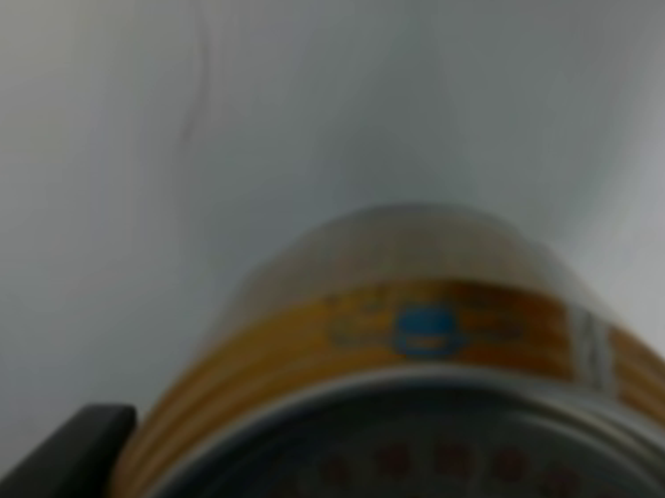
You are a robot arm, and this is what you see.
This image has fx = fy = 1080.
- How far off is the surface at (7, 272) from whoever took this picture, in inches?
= 9.4
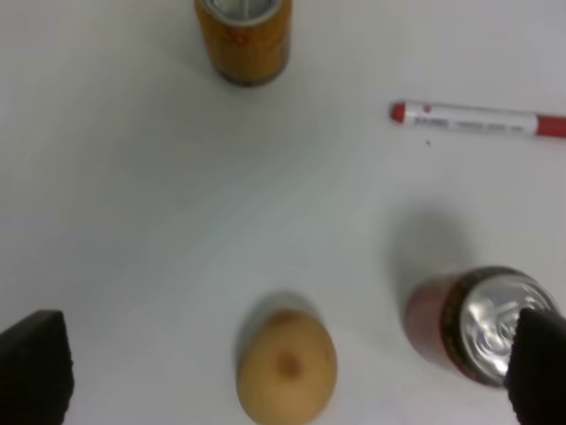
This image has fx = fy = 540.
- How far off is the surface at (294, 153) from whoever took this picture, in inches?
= 16.3
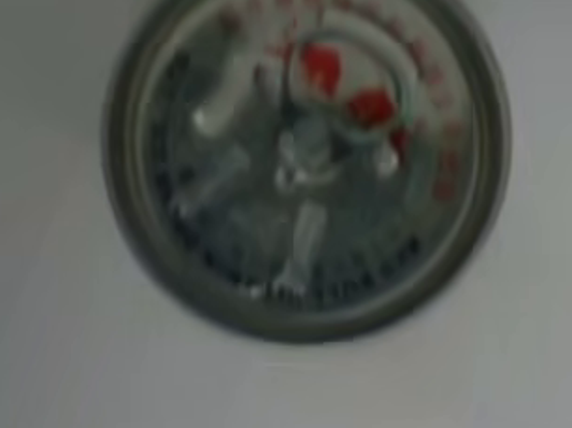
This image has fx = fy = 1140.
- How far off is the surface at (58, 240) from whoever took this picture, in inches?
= 10.1
